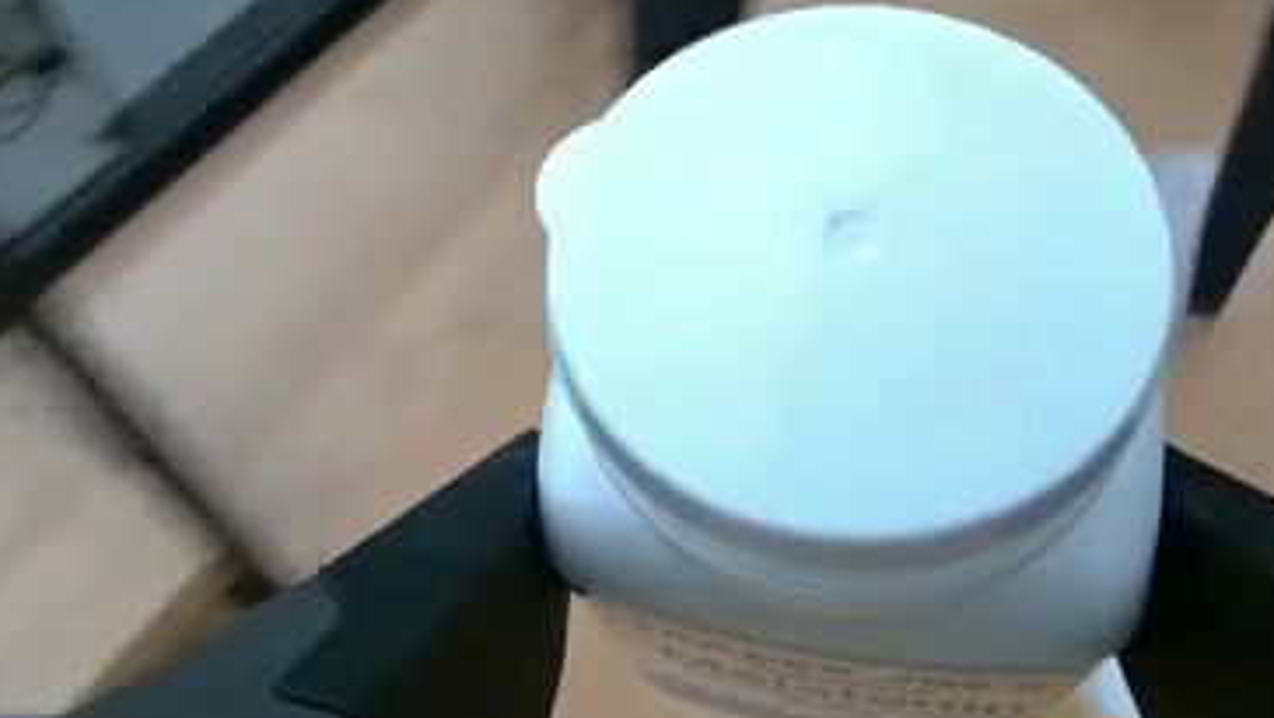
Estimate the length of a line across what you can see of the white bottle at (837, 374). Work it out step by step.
True size ≈ 3.7 cm
Opposite edges: (554, 374), (1156, 374)
Size in pixels = 1156 - 554 = 602 px
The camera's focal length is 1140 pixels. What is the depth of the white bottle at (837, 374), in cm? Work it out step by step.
Distance from the camera = focal length * true size / size in pixels = 1140 * 3.7 / 602 = 7.0 cm
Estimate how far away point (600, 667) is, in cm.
32.0
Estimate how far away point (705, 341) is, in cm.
7.2
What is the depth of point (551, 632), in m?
0.094
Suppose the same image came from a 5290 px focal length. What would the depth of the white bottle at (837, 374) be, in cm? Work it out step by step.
Distance from the camera = focal length * true size / size in pixels = 5290 * 3.7 / 602 = 32.5 cm
